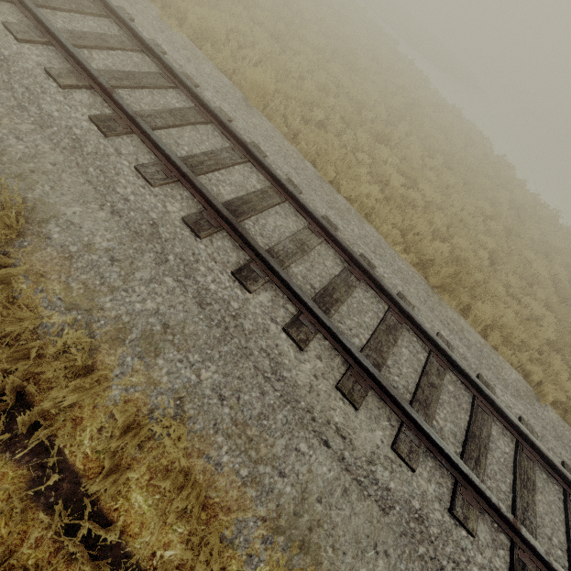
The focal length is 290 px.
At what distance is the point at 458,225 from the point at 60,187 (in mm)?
9959

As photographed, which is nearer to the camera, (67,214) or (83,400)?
(83,400)

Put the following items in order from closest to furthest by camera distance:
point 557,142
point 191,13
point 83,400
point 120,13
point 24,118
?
point 83,400
point 24,118
point 120,13
point 191,13
point 557,142

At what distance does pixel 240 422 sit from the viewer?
3.11 metres

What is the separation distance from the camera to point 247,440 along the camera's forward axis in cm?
305

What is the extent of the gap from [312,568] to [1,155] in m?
5.51

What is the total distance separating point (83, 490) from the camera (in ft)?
8.94

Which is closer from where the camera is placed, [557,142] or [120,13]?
[120,13]

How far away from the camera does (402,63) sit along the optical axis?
60.8 feet

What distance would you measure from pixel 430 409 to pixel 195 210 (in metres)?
4.38

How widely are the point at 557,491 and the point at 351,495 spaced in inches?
154

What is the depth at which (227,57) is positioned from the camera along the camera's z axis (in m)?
7.55

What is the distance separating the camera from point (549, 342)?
8.30m

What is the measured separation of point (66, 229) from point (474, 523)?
5931 millimetres

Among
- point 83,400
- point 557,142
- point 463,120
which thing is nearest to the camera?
point 83,400

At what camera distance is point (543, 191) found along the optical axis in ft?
78.9

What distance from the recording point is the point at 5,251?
3.09 metres

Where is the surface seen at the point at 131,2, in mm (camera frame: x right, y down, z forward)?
(-3496, -6428, 6701)

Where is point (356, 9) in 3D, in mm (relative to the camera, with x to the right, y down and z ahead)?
(5423, -21182, 22533)

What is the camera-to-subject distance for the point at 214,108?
5290mm

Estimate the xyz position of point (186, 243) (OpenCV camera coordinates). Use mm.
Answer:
(-1282, -544, 3810)

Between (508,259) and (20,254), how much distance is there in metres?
12.3

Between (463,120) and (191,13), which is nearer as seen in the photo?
(191,13)
